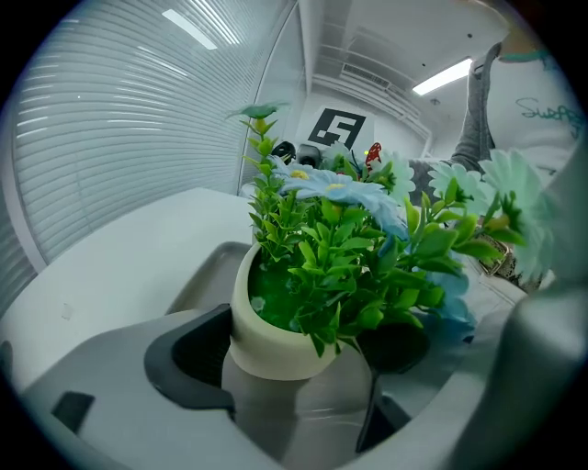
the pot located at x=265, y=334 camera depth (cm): 6
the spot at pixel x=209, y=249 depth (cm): 22
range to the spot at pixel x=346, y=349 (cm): 13
